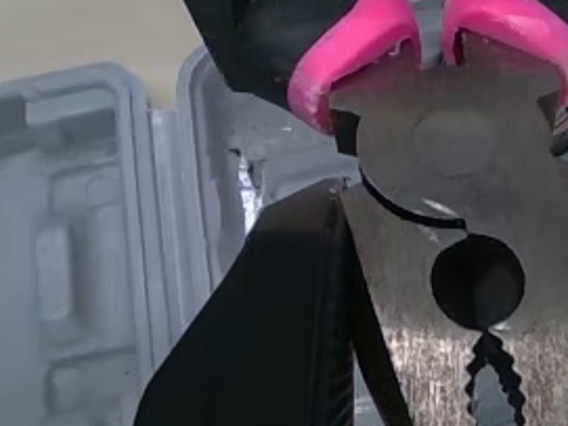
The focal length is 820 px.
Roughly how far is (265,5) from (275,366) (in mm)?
48

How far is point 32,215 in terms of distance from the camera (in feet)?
0.767

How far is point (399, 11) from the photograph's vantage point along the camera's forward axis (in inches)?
3.67

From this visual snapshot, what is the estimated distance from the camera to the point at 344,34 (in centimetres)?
9.2

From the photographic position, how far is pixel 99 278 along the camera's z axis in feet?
0.727

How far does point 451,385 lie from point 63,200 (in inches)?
6.93

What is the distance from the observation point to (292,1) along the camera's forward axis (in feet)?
0.314

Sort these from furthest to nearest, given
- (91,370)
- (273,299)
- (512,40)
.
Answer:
(91,370)
(512,40)
(273,299)

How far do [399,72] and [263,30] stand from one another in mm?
17

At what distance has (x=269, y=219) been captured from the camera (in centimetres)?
8.3

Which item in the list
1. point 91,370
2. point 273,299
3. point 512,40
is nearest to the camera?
point 273,299

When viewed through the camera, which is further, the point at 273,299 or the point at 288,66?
the point at 288,66

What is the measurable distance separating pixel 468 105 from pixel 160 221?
0.477ft

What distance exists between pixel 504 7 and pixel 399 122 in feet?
0.067

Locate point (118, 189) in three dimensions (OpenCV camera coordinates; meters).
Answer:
(-0.044, -0.007, 0.231)

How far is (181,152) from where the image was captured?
0.746ft

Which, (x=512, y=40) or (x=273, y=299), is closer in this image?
(x=273, y=299)

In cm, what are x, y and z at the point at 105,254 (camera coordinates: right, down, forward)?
(-4.6, 1.0, 22.4)

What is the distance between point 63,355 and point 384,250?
15.4 centimetres

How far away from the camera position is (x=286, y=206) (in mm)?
86

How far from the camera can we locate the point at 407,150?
83 mm

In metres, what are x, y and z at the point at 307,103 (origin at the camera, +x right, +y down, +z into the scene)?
(0.003, -0.013, 0.095)

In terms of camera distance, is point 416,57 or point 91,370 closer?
point 416,57
